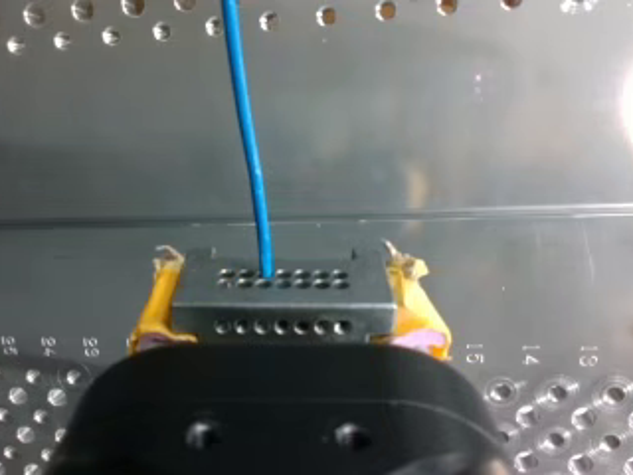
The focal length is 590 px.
[request] Between pixel x=86, y=284 and pixel x=366, y=115, what's closest to the camera?
[reply] Pixel x=366, y=115 is in front.
[request] How far back from the lens is pixel x=192, y=32?
[reply] I'd say 23.5 cm.
[request] What's the depth to pixel x=606, y=272?
[reply] The depth is 23.4 cm.
